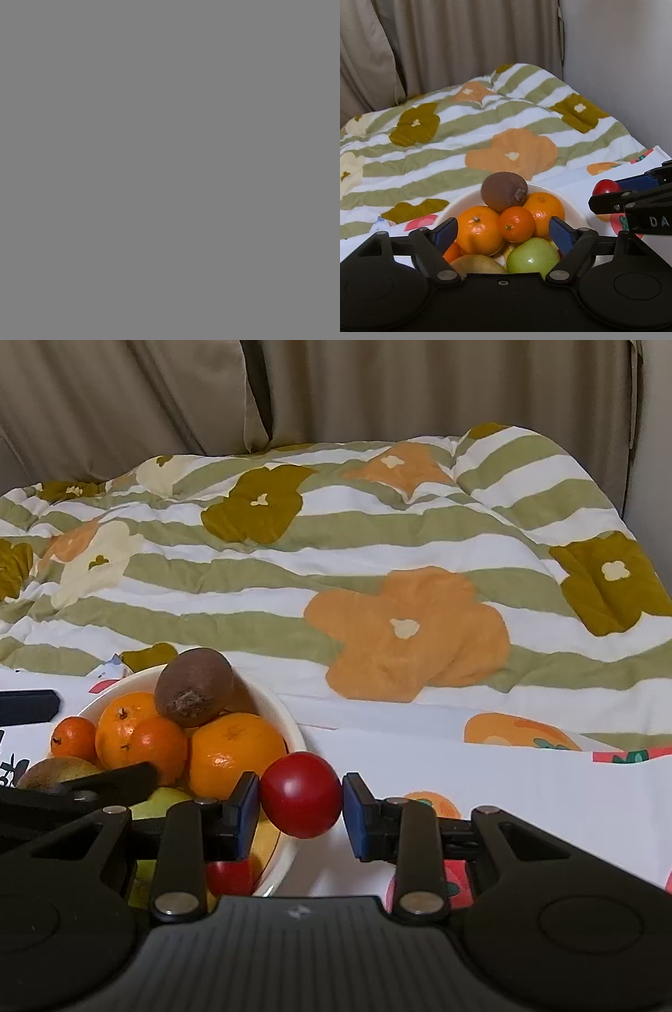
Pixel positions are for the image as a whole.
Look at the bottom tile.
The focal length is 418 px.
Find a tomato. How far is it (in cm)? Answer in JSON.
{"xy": [301, 794], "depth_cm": 13.0}
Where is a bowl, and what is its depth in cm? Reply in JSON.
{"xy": [286, 726], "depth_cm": 23.3}
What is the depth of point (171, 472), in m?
1.051
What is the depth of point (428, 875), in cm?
6.5
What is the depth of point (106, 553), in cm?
86.7
